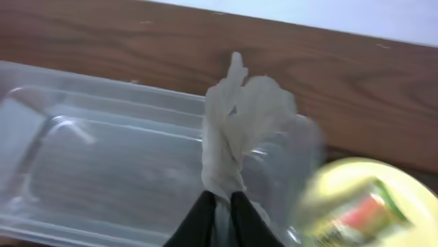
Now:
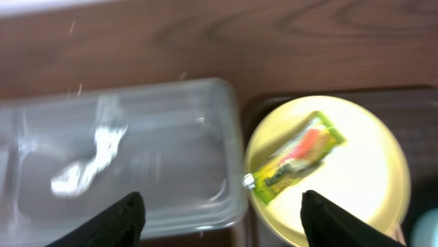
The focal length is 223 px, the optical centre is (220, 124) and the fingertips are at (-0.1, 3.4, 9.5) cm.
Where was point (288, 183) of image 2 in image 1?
out of view
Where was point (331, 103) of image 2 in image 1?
[396, 177]
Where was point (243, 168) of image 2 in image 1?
[289, 219]
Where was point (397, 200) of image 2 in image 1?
out of view
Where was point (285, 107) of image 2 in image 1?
[349, 165]
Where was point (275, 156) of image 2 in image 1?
[328, 216]
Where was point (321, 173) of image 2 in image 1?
out of view
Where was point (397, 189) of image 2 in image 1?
out of view
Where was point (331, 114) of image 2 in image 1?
[394, 189]
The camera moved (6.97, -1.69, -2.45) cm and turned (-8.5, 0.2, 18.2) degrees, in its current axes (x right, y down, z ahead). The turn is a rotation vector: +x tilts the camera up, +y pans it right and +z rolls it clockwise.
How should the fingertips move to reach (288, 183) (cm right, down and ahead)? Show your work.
Match in image 1: out of view, so can't triangulate
Estimated depth ≈ 26.8 cm
Right of the camera = (x - centre x) · depth / focal length = (288 - 220) · 26.8 / 223 = 8.2 cm
Down from the camera = (y - centre y) · depth / focal length = (183 - 124) · 26.8 / 223 = 7.1 cm
Offset = (right, down, depth) - fingertips = (8.2, 7.1, 26.8) - (-0.1, 3.4, 9.5) = (8.3, 3.7, 17.3) cm
Is that point where the fingertips would close? no
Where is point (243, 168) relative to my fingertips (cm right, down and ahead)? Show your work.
Match in image 1: (289, 219)
Lens distortion: small
With the camera's turn undone = (289, 219) rotated by (8.5, -0.2, -18.2) degrees = (305, 158)
Disparity in x = 305 - 243 = 62 px
Pixels from centre = 305 - 220 = 85 px
Depth = (focal length · move right - pixels from centre · move ahead) / disparity = (223 · 6.97 - 85 · (-2.45)) / 62 = (1554.31 - (-208.25)) / 62 = 1762.56 / 62 = 28.4 cm
Right of the camera = (x - centre x) · depth / focal length = (243 - 220) · 28.4 / 223 = 2.9 cm
Down from the camera = (y - centre y) · depth / focal length = (168 - 124) · 28.4 / 223 = 5.6 cm
Offset = (right, down, depth) - fingertips = (2.9, 5.6, 28.4) - (-0.1, 3.4, 9.5) = (3.0, 2.2, 18.9) cm
Is that point where the fingertips would close? no
